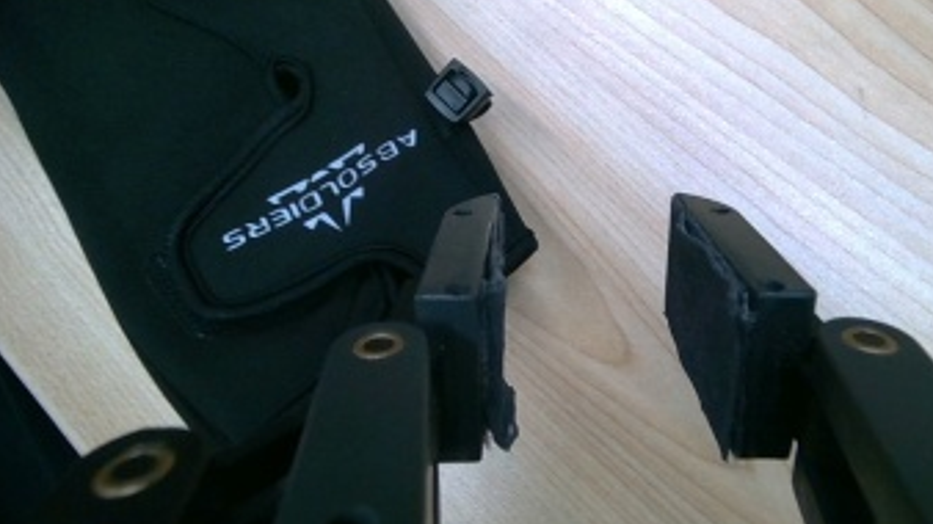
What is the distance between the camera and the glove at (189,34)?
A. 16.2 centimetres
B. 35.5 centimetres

A.

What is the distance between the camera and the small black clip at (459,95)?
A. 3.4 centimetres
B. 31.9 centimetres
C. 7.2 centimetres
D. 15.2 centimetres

D.

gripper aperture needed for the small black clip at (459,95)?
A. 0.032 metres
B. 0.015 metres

B.

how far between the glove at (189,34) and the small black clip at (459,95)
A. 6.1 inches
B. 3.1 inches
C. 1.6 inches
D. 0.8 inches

B.

